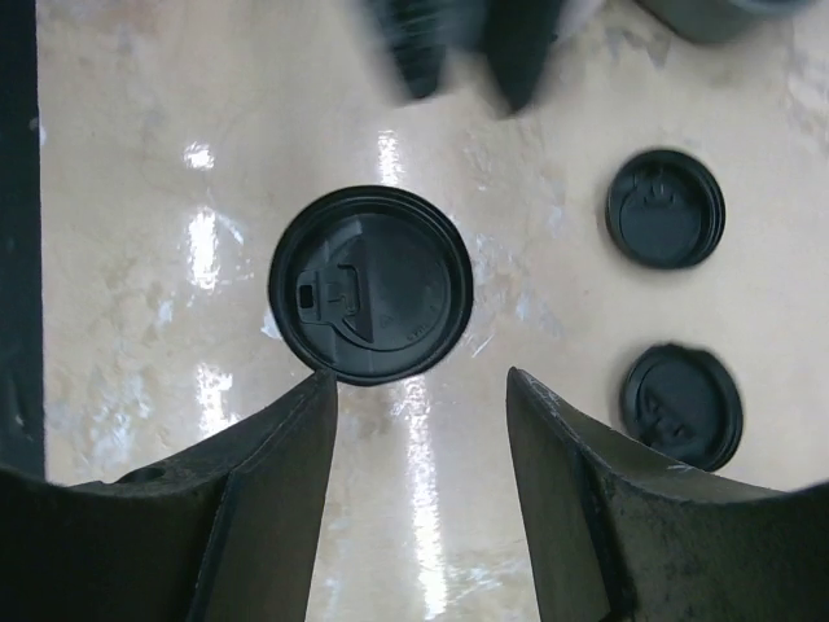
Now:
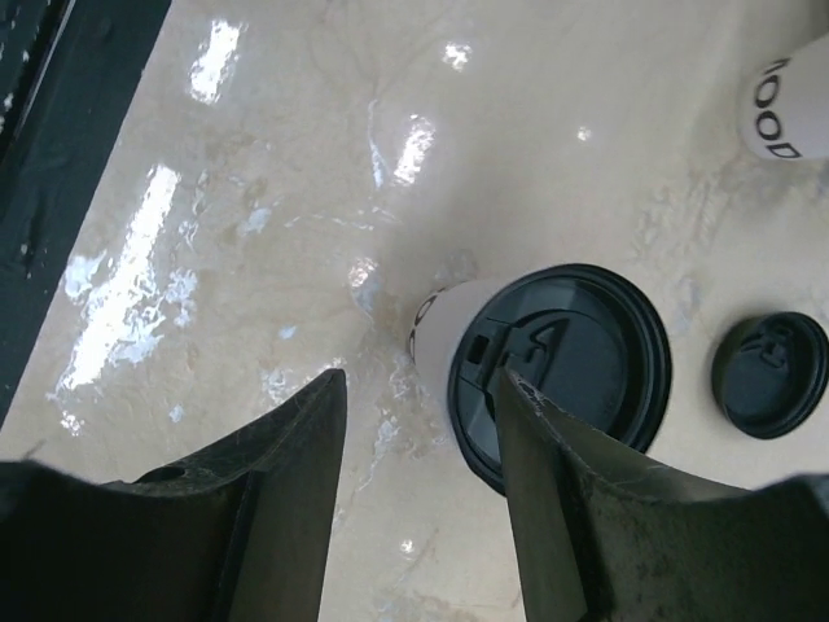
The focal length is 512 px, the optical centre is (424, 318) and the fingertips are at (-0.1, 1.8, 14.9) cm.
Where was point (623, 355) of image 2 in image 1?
[432, 249]
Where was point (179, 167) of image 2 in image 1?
[94, 305]
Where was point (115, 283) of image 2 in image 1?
[84, 409]
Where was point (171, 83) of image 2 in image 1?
[64, 253]
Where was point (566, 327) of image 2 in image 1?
[365, 244]
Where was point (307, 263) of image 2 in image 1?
[217, 324]
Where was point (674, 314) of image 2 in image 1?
[544, 209]
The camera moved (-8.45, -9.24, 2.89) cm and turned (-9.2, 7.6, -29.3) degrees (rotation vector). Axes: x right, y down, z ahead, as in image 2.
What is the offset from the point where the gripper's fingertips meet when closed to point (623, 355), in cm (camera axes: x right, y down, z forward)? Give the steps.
In image 1: (432, 249)
Lens distortion: small
Without the rotation = (432, 249) rotated by (9.2, -7.6, 29.3) degrees = (421, 162)
Disparity in x = 421 − 623 = -202 px
Pixels from centre = 421 − 424 = -3 px
Depth = (focal length × move right − pixels from centre × move ahead) / disparity = (512 × (-8.45) − (-3) × 2.89) / (-202) = (-4326.4 − (-8.67)) / (-202) = -4317.73 / (-202) = 21.4 cm
Right of the camera = (x − centre x) × depth / focal length = (623 − 424) × 21.4 / 512 = 8.3 cm
Down from the camera = (y − centre y) × depth / focal length = (355 − 318) × 21.4 / 512 = 1.5 cm
Offset = (right, down, depth) − fingertips = (8.3, 1.5, 21.4) − (-0.1, 1.8, 14.9) = (8.4, -0.3, 6.5) cm
Between the fingers? no
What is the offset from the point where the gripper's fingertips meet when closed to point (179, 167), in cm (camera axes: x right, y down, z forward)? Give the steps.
In image 1: (94, 305)
Lens distortion: small
Without the rotation = (94, 305) rotated by (9.2, -7.6, 29.3) degrees = (53, 15)
Disparity in y = 15 − 167 = -152 px
Pixels from centre = 15 − 318 = -303 px
Depth = (focal length × move down − pixels from centre × move ahead) / disparity = (512 × (-9.24) − (-303) × 2.89) / (-152) = (-4730.88 − (-875.67)) / (-152) = -3855.21 / (-152) = 25.4 cm
Right of the camera ≈ -12.3 cm
Down from the camera ≈ -7.6 cm
Offset = (right, down, depth) − fingertips = (-12.3, -7.6, 25.4) − (-0.1, 1.8, 14.9) = (-12.2, -9.4, 10.5) cm
Between the fingers? no
